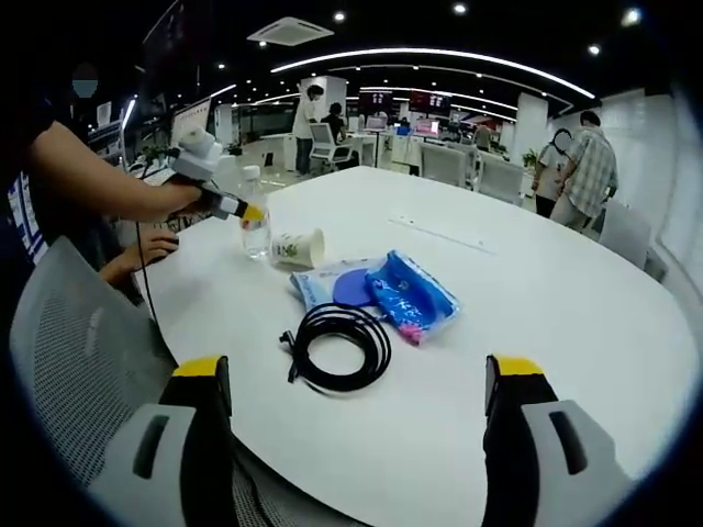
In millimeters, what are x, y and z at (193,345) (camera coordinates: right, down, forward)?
(-228, 121, 252)

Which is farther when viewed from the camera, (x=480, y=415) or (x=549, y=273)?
(x=549, y=273)

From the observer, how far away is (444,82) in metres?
4.412

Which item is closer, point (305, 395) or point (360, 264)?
point (305, 395)

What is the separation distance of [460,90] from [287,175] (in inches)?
191.31

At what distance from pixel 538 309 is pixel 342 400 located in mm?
391

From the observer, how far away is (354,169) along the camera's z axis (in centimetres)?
116.5

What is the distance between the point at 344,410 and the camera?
0.210m

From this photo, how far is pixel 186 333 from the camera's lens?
26.7 cm

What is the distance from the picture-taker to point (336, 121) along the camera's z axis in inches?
112.28

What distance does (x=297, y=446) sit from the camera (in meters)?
0.169

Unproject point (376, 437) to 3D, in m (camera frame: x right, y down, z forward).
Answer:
(0.020, 0.180, 0.184)

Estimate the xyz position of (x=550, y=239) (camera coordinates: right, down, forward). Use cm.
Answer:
(71.4, -7.2, 62.9)

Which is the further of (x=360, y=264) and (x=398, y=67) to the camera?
(x=398, y=67)

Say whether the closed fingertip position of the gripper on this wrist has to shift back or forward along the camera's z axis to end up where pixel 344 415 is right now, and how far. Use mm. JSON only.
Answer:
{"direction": "forward", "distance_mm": 77}

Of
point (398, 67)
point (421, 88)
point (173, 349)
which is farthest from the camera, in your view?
point (421, 88)

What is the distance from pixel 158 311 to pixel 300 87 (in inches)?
248.46

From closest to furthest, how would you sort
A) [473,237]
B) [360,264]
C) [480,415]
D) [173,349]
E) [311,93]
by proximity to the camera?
[480,415], [173,349], [360,264], [473,237], [311,93]

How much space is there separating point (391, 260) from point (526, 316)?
0.897 ft

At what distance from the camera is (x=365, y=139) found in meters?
3.492

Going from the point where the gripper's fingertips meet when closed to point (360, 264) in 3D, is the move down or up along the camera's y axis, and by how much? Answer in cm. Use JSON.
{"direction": "up", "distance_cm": 4.8}

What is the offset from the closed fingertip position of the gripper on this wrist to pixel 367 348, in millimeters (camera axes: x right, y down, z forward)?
(3, 56, 147)

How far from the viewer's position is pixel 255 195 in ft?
1.238

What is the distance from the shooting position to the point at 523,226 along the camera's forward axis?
2.284 feet

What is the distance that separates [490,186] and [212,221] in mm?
2338

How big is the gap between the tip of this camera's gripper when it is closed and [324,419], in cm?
13.9

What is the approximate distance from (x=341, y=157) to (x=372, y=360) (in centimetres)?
314.0
